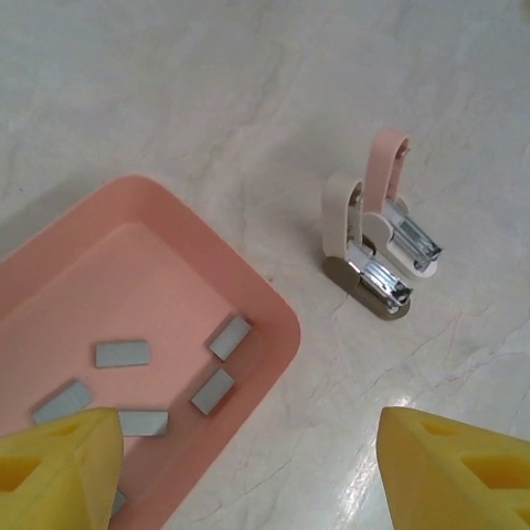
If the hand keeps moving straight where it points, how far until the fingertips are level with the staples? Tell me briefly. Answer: 13.8 centimetres forward.
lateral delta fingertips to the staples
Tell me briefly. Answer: 1.0 centimetres to the left, roughly.
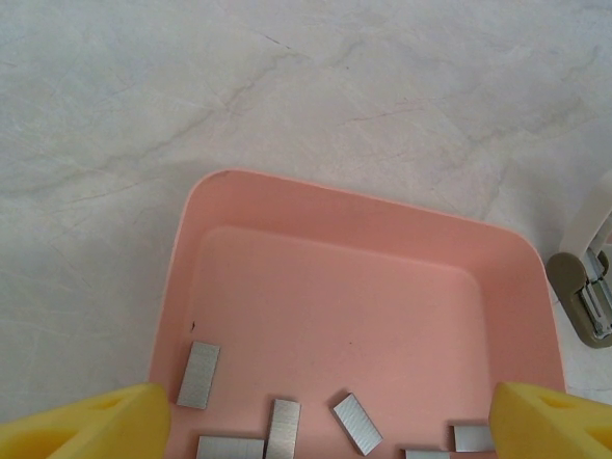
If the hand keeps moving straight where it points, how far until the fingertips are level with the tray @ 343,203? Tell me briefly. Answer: 11.5 centimetres forward.
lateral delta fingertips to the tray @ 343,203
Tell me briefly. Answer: 0.7 centimetres to the right, roughly.
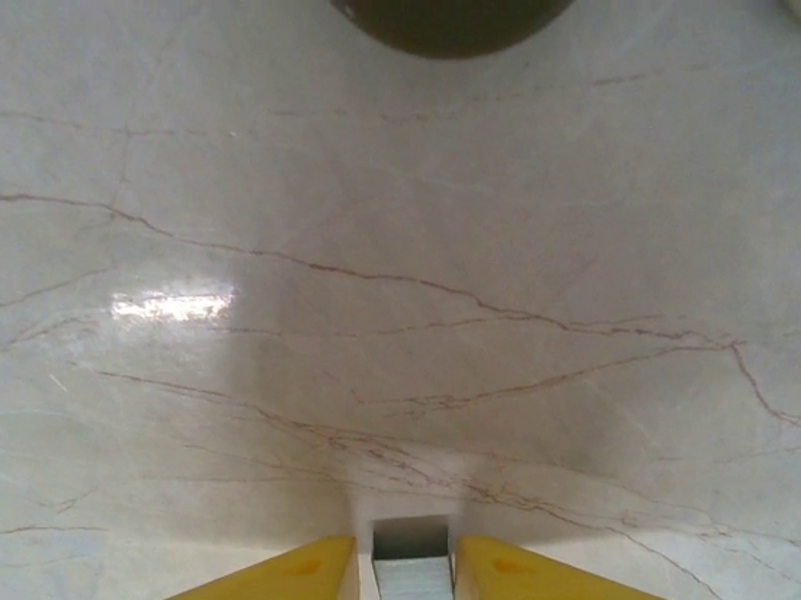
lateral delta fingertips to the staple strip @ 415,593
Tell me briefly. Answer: 0.2 centimetres to the right, roughly.
